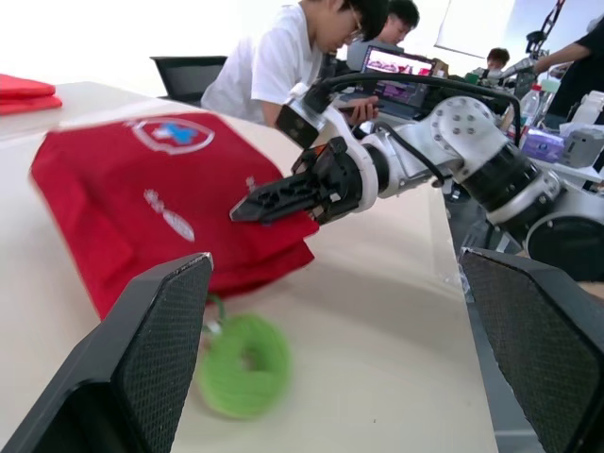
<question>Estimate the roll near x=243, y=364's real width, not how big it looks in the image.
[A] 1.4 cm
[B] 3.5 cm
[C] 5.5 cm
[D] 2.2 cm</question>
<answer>C</answer>
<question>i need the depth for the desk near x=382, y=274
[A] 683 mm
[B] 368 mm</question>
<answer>B</answer>
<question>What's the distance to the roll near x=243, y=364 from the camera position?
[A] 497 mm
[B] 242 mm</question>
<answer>B</answer>
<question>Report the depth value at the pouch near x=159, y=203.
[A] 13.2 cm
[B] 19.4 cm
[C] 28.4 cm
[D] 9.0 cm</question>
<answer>C</answer>
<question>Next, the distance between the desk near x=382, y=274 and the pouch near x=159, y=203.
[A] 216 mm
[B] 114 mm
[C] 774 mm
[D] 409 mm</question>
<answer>A</answer>
